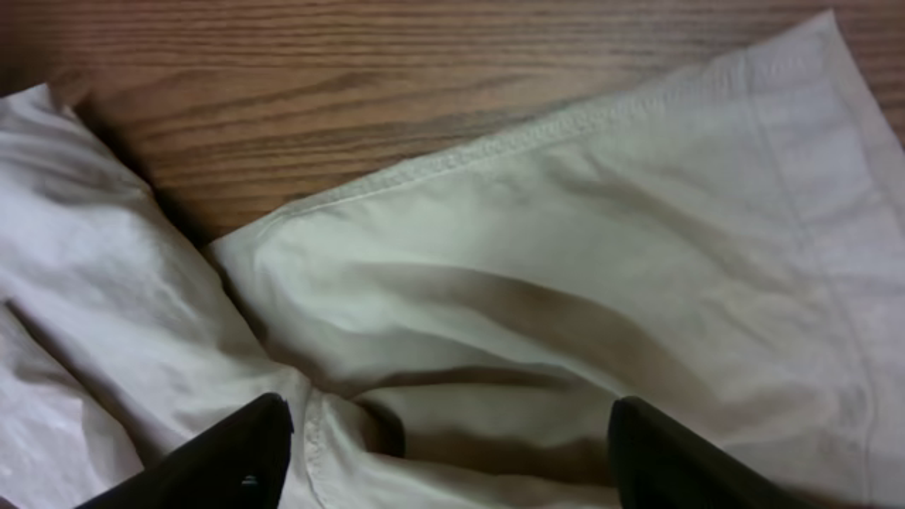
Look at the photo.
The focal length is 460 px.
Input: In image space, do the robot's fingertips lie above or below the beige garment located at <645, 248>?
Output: In the picture, the robot's fingertips are below the beige garment located at <645, 248>.
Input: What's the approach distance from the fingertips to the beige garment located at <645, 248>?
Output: That'd be 111 mm.
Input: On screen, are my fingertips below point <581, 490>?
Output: No.
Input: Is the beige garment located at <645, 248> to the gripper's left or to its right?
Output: Looks like right.
